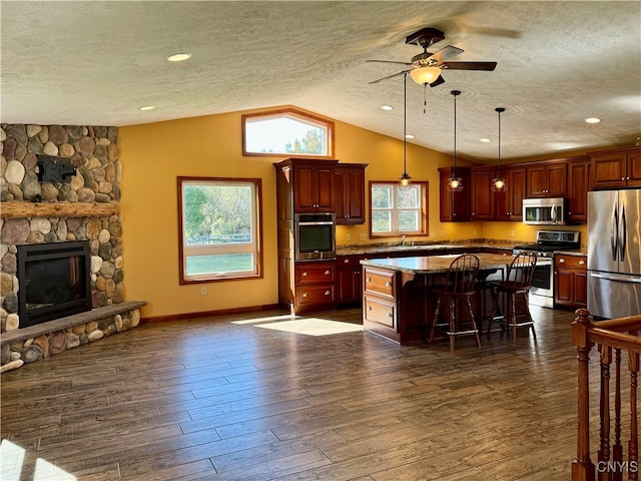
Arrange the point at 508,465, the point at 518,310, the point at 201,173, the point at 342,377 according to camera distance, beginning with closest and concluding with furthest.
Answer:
the point at 508,465, the point at 342,377, the point at 518,310, the point at 201,173

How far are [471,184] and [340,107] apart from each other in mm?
3166

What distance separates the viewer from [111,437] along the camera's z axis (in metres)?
3.42

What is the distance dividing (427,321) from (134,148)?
4.50 meters

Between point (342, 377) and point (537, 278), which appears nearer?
point (342, 377)

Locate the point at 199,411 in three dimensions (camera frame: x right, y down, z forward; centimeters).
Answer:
(-93, 132, 384)

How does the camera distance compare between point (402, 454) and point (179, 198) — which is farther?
point (179, 198)

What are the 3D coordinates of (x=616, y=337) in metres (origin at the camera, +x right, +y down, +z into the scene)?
(1.38, 0.45, 2.32)

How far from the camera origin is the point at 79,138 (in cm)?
629

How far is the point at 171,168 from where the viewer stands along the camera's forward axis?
7.12 meters

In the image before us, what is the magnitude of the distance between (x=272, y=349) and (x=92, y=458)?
2.60 metres

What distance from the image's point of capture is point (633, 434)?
2.36 meters

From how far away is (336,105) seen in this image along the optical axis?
755cm

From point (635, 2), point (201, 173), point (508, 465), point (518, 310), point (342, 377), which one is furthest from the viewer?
point (201, 173)

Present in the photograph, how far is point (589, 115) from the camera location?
6332 millimetres

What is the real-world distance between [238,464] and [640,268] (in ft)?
18.3

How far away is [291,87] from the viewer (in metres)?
6.19

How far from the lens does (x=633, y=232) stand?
625 cm

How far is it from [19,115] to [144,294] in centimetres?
281

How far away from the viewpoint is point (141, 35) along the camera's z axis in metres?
3.20

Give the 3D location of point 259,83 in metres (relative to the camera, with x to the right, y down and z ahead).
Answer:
(-0.68, -1.75, 5.57)

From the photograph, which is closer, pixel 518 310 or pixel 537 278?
pixel 518 310

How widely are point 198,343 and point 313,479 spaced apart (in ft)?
11.0
